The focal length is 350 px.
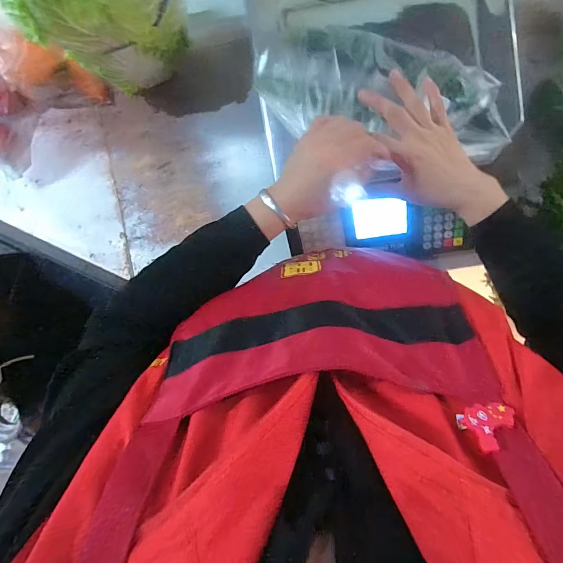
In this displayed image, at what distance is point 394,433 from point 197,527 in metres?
0.107

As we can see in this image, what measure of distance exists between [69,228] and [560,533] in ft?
2.643

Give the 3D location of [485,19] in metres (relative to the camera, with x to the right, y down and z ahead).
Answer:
(0.269, -0.345, 0.397)

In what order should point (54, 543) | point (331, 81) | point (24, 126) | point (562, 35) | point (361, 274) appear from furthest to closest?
point (24, 126), point (562, 35), point (331, 81), point (361, 274), point (54, 543)

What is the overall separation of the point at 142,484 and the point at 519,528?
7.81 inches

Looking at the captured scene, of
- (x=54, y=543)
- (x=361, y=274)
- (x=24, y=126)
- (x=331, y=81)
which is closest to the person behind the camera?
(x=54, y=543)

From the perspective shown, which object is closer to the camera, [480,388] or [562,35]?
[480,388]

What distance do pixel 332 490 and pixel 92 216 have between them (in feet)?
2.224

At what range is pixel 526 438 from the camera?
0.200m

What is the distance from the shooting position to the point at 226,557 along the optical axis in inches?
7.30

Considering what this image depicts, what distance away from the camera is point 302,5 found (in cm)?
43.4

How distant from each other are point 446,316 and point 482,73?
32.9 cm

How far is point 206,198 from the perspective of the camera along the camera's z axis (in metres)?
0.677

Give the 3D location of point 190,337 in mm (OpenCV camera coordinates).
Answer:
(-72, 43, 309)

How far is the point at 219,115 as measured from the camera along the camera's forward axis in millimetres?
644

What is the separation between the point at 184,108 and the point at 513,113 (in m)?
0.556

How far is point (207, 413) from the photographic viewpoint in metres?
0.245

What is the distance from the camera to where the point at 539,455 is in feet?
0.632

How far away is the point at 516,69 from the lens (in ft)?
1.327

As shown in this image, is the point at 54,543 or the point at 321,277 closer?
the point at 54,543

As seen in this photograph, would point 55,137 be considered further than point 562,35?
Yes

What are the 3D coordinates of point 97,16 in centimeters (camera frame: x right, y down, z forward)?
(-21.0, -30.9, 40.1)

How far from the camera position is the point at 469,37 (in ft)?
1.336
